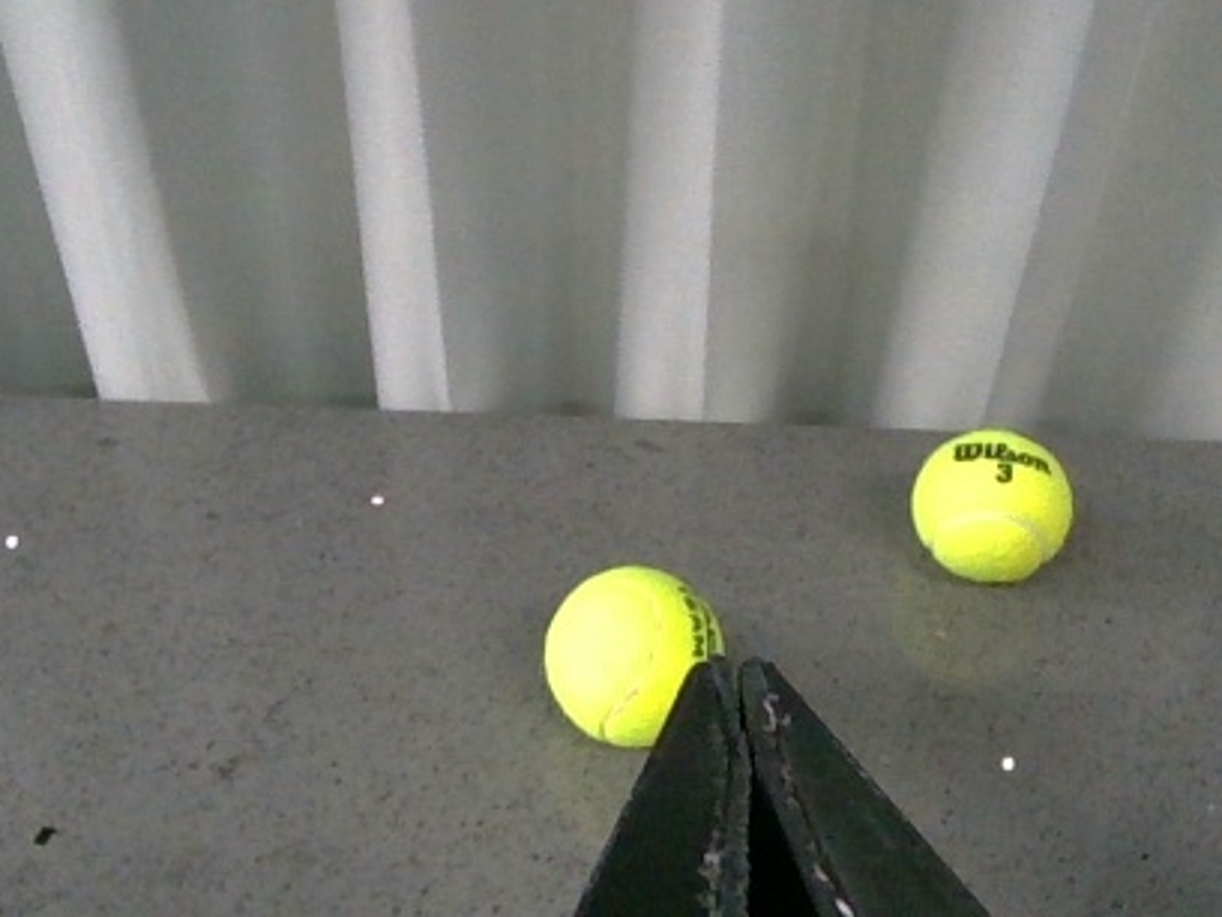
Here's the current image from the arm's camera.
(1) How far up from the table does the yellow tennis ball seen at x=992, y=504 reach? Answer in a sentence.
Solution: As it sits, the yellow tennis ball seen at x=992, y=504 is 0.065 meters tall.
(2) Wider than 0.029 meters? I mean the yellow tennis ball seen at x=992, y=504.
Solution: yes
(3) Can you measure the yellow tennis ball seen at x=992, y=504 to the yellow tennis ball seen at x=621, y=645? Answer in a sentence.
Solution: In the real scene, the yellow tennis ball seen at x=992, y=504 and the yellow tennis ball seen at x=621, y=645 are separated by 0.189 meters, point to point.
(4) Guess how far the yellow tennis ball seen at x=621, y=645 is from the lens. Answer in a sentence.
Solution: The image puts the yellow tennis ball seen at x=621, y=645 at a depth of 0.428 meters.
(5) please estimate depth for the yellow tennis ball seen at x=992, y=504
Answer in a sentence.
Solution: The image puts the yellow tennis ball seen at x=992, y=504 at a depth of 0.514 meters.
